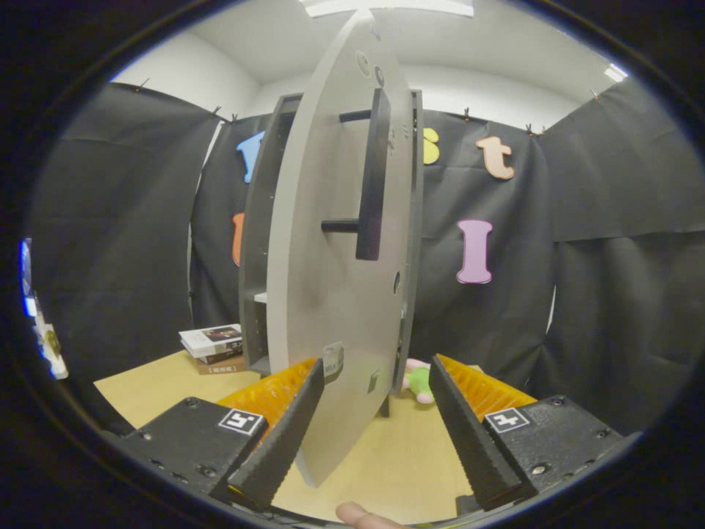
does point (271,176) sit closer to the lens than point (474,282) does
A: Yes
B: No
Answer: A: Yes
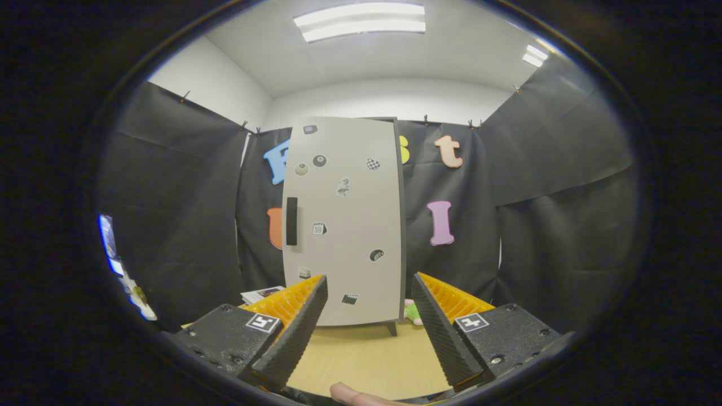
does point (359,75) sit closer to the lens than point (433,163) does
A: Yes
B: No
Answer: B: No
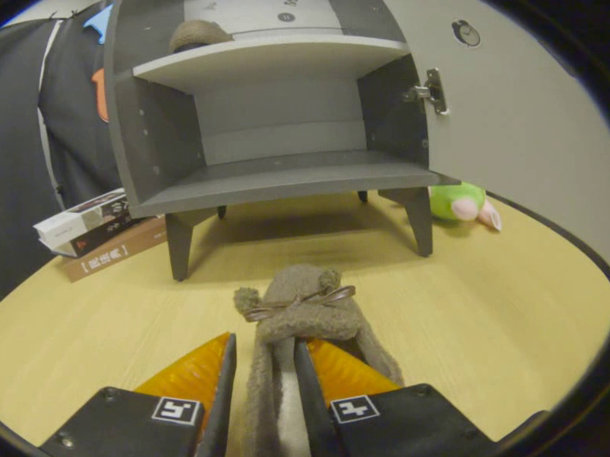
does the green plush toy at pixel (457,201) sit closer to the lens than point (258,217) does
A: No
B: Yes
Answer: B: Yes
